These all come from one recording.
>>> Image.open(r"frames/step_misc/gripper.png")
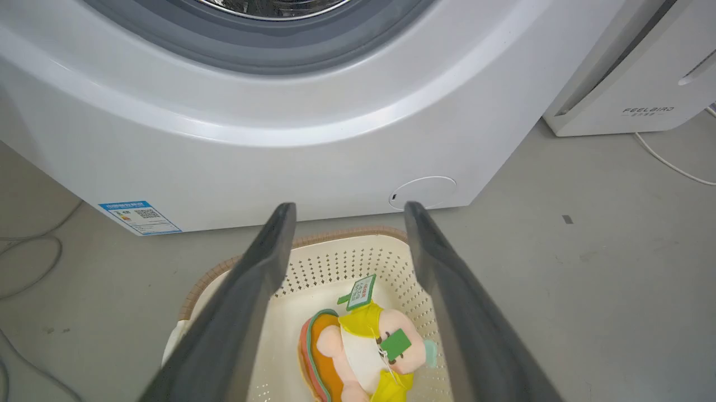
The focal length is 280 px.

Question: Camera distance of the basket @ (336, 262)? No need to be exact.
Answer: roughly 40 centimetres

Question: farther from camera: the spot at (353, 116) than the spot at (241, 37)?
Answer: yes

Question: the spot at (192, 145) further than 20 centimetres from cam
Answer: yes

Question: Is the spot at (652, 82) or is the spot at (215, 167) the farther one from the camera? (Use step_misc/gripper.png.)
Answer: the spot at (652, 82)

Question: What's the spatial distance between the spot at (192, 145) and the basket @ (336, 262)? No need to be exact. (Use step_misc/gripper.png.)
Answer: roughly 24 centimetres

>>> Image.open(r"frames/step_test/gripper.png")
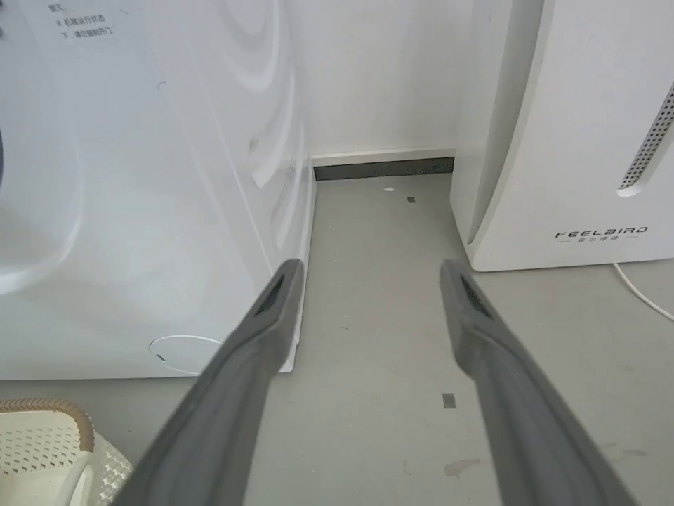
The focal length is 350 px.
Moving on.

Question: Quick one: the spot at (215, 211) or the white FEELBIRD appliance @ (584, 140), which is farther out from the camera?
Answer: the white FEELBIRD appliance @ (584, 140)

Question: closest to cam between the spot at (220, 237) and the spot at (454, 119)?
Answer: the spot at (220, 237)

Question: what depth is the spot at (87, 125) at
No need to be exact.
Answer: roughly 23 centimetres

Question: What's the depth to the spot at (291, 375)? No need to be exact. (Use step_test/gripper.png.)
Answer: roughly 53 centimetres

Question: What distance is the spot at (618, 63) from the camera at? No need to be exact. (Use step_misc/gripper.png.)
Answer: roughly 51 centimetres

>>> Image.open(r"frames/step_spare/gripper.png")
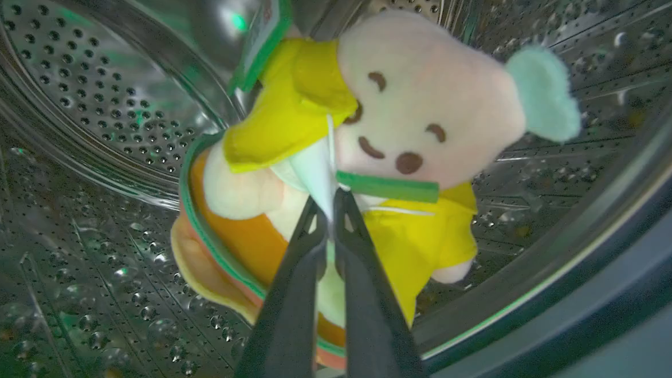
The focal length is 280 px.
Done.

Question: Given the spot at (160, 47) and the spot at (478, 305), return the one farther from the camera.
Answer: the spot at (160, 47)

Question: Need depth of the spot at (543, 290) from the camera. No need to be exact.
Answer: roughly 14 centimetres

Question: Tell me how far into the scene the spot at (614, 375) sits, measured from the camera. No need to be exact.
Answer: roughly 11 centimetres

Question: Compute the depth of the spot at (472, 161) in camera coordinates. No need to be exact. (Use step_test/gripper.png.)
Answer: roughly 53 centimetres

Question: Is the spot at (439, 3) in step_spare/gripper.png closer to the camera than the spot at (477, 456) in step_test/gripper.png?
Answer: yes

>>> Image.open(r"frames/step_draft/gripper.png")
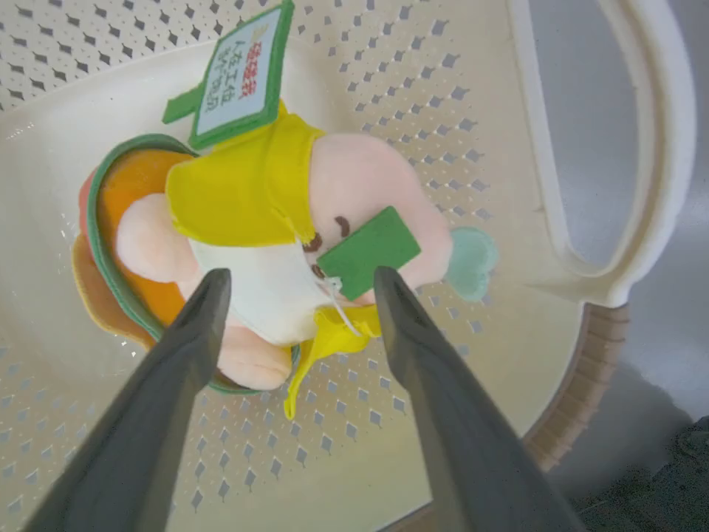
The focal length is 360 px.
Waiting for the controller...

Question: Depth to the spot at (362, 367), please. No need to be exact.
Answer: roughly 19 centimetres

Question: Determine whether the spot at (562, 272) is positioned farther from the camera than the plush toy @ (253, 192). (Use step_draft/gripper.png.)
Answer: yes

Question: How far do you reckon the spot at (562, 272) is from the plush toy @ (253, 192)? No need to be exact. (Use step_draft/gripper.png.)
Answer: roughly 11 centimetres

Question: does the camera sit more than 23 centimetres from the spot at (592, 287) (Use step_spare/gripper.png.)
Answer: no

